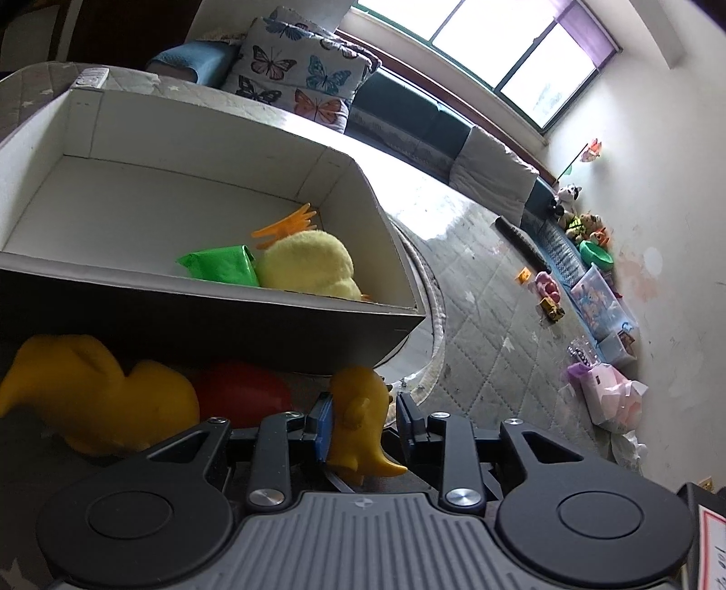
Q1. Depth-wise, how much farther is the orange plastic clip located at (x=286, y=224) than the large yellow rubber duck located at (x=105, y=399)? [cm] Leave out the unit.
A1. 11.4

Q2. Which is at less depth: point (x=232, y=350) or the fluffy yellow plush chick located at (x=308, y=266)?
A2. point (x=232, y=350)

Q3. When you look at this photo, can you tell me which of the two, point (x=579, y=105) or the small yellow rubber chicken located at (x=361, y=427), is positioned farther away from the camera that took it?
A3. point (x=579, y=105)

Q4. How much more distant from the viewpoint is the green foil packet located at (x=217, y=266) than the red ball located at (x=241, y=392)? [cm] Leave out the unit.
A4. 2.9

Q5. please estimate depth for the open white cardboard box located at (x=317, y=181)
[cm] Leave out the unit.
A5. 30.1

Q6. I'm trying to tell which is farther from the camera, point (x=573, y=193) or point (x=164, y=254).
A6. point (x=573, y=193)

Q7. Using depth, how far is the red ball located at (x=241, y=392) from the small yellow rubber chicken located at (x=361, y=427)? [cm] Leave out the unit.
A7. 6.1

Q8. Please give distance of point (x=554, y=315) from the open white cardboard box located at (x=317, y=181). [cm] Leave out the unit.
A8. 42.3

